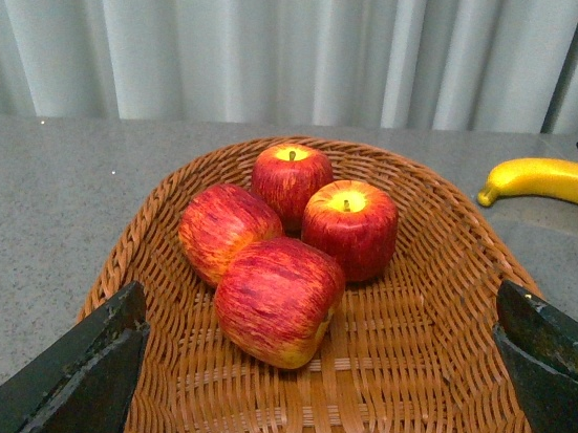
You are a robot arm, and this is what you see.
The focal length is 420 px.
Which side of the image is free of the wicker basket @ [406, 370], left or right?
Left.

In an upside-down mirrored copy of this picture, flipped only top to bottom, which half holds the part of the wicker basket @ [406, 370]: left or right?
Right.

